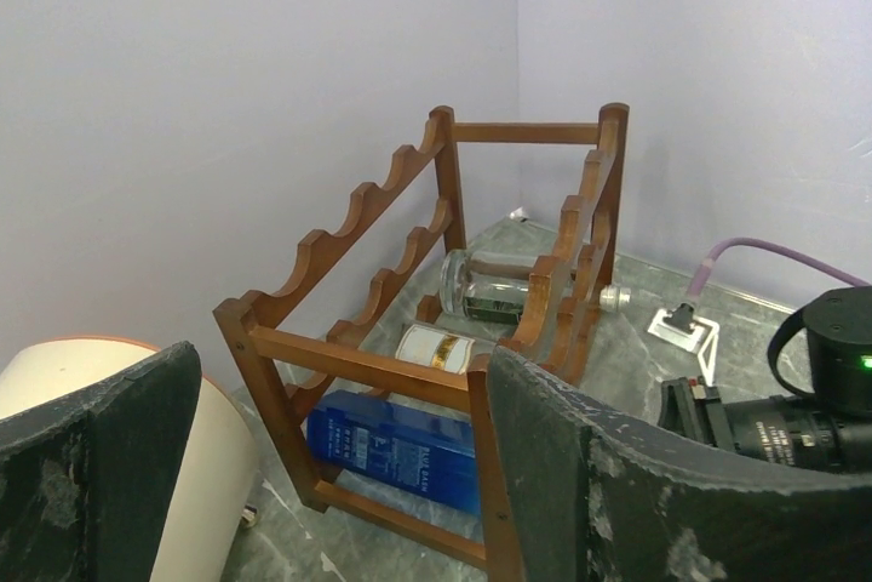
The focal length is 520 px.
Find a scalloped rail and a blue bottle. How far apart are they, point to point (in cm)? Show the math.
Scalloped rail: at (323, 247), depth ≈ 47.7 cm
Blue bottle: at (395, 443), depth ≈ 48.4 cm
Gap in the image plane ≈ 19.1 cm
Depth gap = 48.4 - 47.7 = 0.7 cm
Distance = √(gap in the image plane² + depth gap²) = √(19.1² + 0.7²) = 19.1 cm
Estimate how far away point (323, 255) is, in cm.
47.8
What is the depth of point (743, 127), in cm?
62.9
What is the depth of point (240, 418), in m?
0.457
